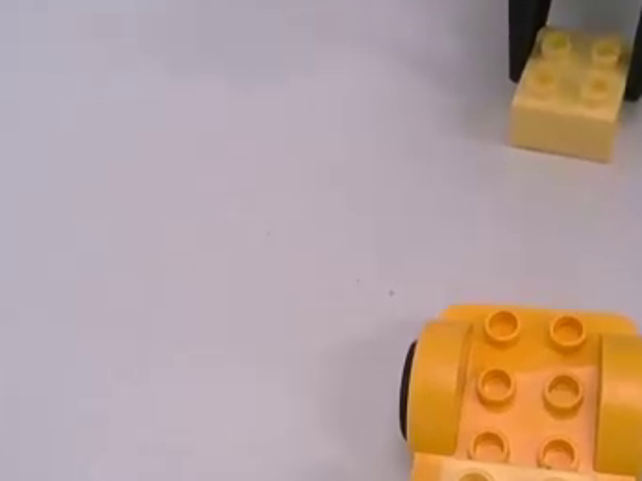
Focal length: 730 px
Input: how far away is the surface at (404, 67) from the camera in this shot
(Unit: mm) Just the number.
Output: 269
Input: which of the surface at (100, 431) and the surface at (565, 343) does the camera see from farther away
Output: surface at (100, 431)
Input: Is the surface at (591, 435) nearer the camera than the surface at (222, 320), or is it the reverse?
Output: surface at (591, 435)
Input: The surface at (123, 84) closer than 700 mm to the lens? Reply YES or NO.
Output: YES
